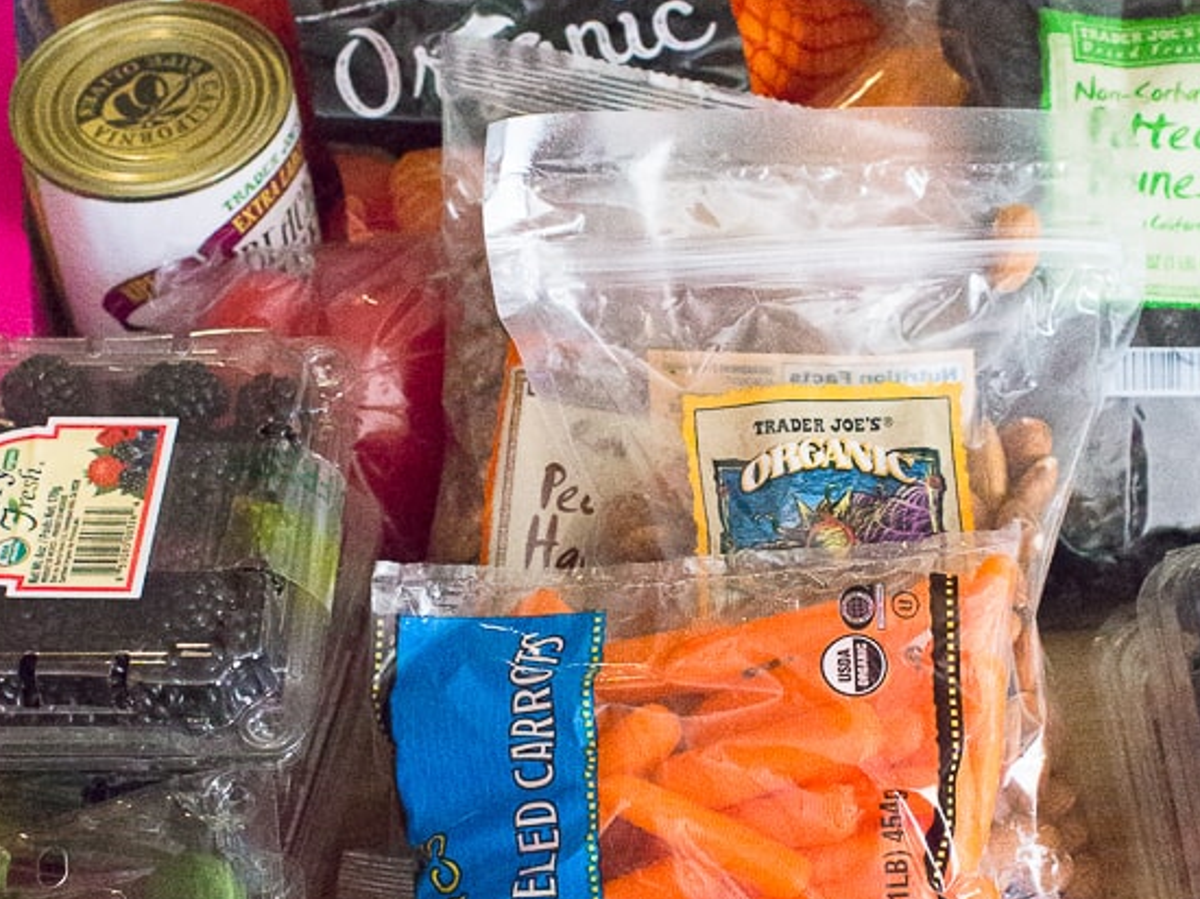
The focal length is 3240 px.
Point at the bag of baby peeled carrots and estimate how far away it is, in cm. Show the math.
Pixel: (703, 764)
Edge pixels: (398, 786), (1011, 738)
Apparent size = √((1011 - 398)² + (786 - 738)²) = 615 px
Real size ≈ 16.8 cm
Distance from the camera = focal length × real size / apparent size = 3240 × 16.8 / 615 = 88.5 cm
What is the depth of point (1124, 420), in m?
1.002
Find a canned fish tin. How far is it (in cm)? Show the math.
Pixel: (158, 149)
Edge pixels: (66, 308), (238, 14)
Apparent size = √((238 - 66)² + (308 - 14)²) = 341 px
Real size ≈ 10.5 cm
Distance from the camera = focal length × real size / apparent size = 3240 × 10.5 / 341 = 99.8 cm
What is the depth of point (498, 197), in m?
0.978
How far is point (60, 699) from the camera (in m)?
0.846
